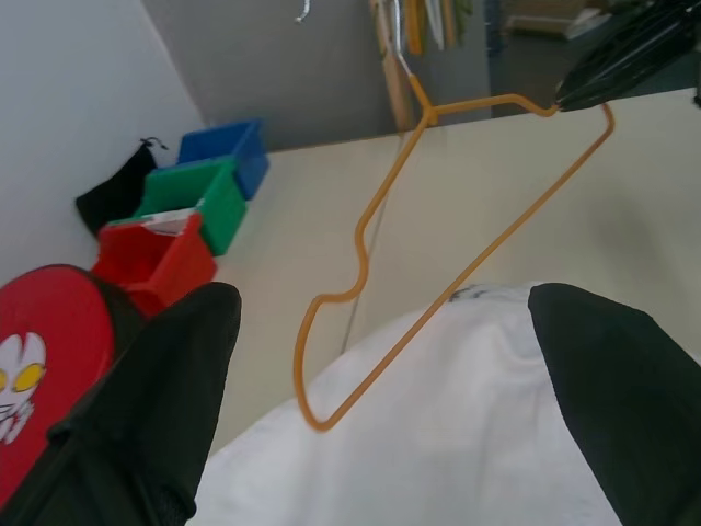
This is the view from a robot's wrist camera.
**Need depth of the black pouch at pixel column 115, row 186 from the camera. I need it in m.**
Looks like 0.579 meters.

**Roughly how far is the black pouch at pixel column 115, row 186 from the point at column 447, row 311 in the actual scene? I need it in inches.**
Roughly 19.3 inches in a straight line.

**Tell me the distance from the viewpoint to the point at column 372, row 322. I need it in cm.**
38.4 centimeters from the camera.

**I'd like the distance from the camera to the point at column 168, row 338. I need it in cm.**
The camera is 7.3 centimeters from the point at column 168, row 338.

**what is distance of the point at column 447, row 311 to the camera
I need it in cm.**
31.6 centimeters from the camera.

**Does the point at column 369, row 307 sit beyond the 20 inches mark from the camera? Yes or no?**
No.

